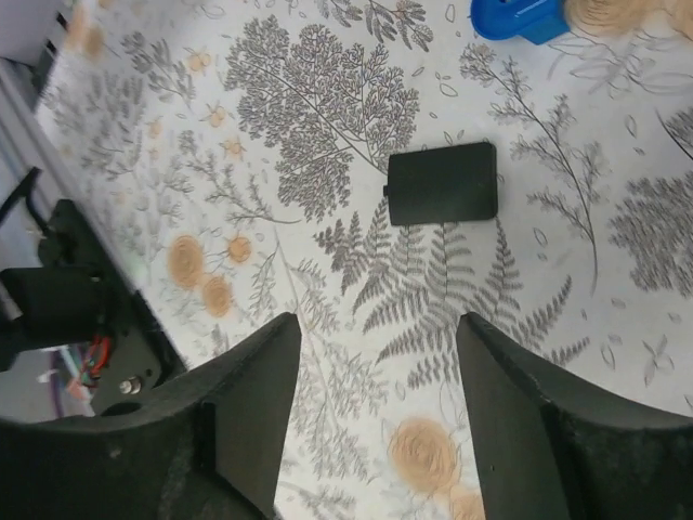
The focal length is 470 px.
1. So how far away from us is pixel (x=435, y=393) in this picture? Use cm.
~23.9 centimeters
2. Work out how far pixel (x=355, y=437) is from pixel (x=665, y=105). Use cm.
~22.4 centimeters
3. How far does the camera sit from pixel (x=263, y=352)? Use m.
~0.109 meters
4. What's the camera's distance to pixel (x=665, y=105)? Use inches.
~7.1 inches
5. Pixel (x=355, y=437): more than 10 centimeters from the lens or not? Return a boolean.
True
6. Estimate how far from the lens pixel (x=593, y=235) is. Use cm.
~19.7 centimeters
